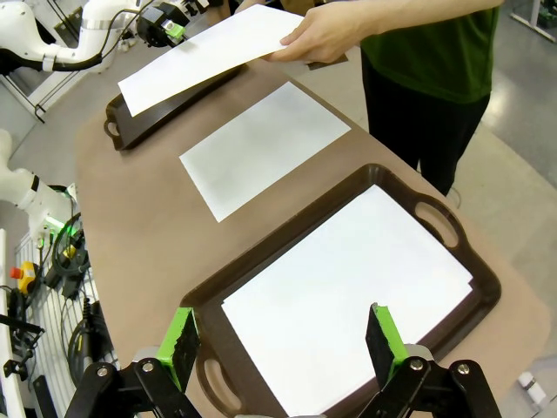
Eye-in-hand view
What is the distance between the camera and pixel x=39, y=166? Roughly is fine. 2.77 m
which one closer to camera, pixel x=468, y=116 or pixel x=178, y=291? pixel x=178, y=291
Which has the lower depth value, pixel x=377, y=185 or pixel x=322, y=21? pixel x=322, y=21
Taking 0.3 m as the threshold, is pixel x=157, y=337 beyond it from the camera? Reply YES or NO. YES
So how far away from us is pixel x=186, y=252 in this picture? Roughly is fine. 0.53 m
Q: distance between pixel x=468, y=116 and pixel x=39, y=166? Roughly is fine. 3.83 m
